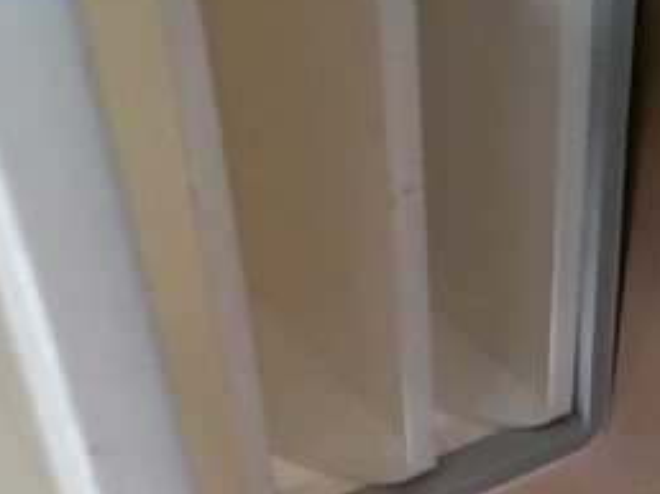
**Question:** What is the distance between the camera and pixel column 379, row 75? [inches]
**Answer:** 12.1in

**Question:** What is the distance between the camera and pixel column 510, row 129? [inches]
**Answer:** 14.2in

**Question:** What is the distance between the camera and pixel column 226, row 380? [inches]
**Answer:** 12.6in

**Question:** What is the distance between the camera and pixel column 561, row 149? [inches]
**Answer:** 13.7in

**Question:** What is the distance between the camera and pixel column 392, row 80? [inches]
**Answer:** 12.1in

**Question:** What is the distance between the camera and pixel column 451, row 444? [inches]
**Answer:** 15.5in

